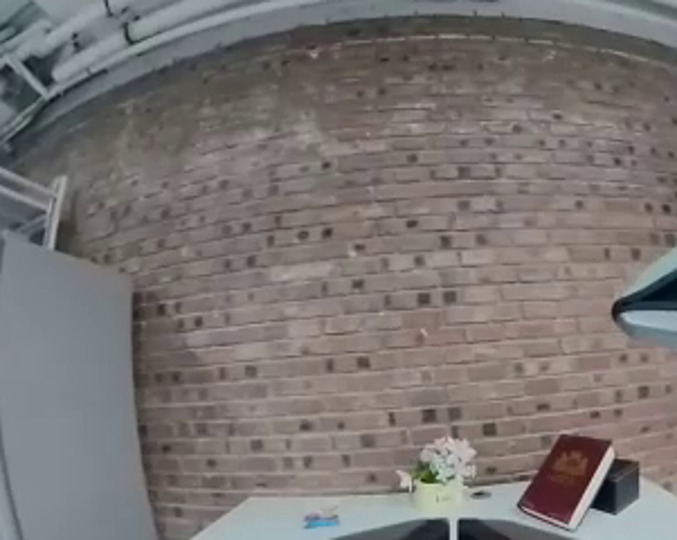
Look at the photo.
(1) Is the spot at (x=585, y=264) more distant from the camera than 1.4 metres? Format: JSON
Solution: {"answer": false}
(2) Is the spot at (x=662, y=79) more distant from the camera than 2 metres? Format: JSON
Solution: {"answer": false}
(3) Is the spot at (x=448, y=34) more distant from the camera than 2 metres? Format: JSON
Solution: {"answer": false}
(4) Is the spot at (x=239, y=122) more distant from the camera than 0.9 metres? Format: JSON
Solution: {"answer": true}
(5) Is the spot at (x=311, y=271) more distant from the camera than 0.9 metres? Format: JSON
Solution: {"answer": true}
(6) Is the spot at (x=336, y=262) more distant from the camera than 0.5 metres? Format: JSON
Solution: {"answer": true}
